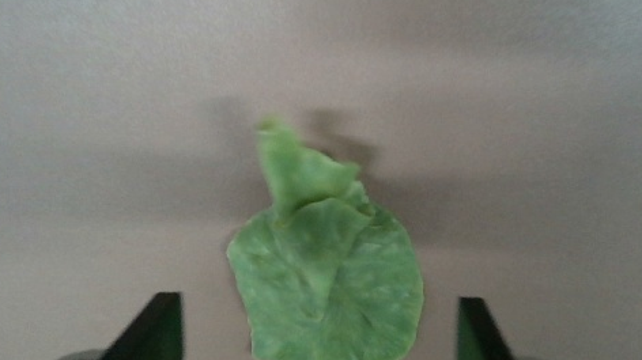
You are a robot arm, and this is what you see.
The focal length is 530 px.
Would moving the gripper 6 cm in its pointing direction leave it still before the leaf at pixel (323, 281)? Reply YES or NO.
YES
